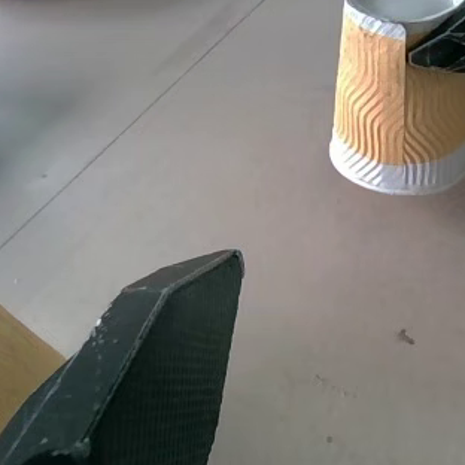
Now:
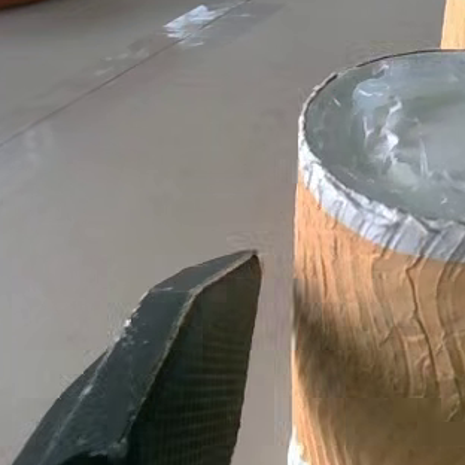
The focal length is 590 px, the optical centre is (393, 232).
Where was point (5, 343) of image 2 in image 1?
[185, 254]
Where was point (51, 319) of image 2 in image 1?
[207, 240]
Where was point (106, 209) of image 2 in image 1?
[222, 166]
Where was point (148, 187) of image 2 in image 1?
[246, 149]
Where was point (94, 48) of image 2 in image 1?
[181, 22]
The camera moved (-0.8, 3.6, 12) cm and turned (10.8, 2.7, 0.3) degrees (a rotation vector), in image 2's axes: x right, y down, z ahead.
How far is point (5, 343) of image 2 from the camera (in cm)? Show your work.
Same point in image 1: (185, 254)
Lens distortion: too large to triangulate
Estimated depth ≈ 16.6 cm
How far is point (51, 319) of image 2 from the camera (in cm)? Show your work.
Same point in image 1: (207, 240)
Lens distortion: too large to triangulate
Estimated depth ≈ 17.4 cm
